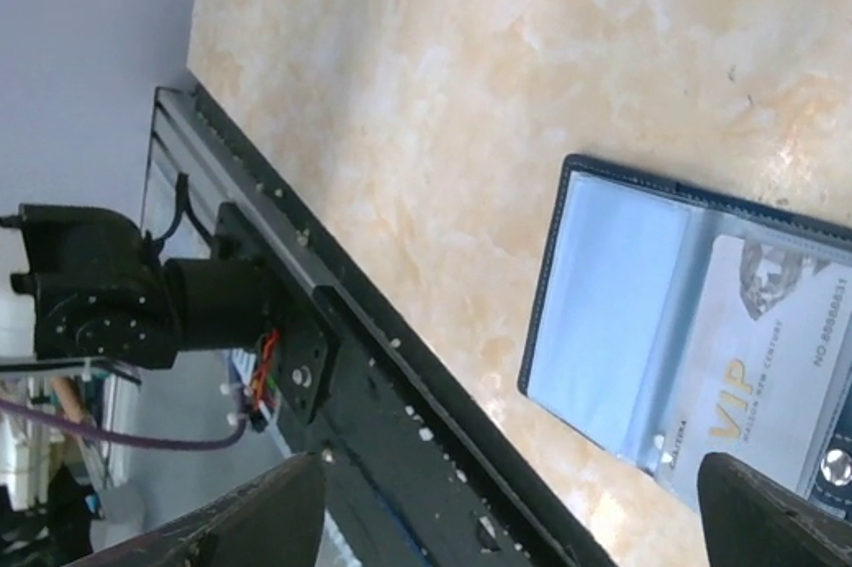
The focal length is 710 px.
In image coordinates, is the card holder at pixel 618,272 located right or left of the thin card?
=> Left.
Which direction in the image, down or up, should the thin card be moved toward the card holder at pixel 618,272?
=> Up.
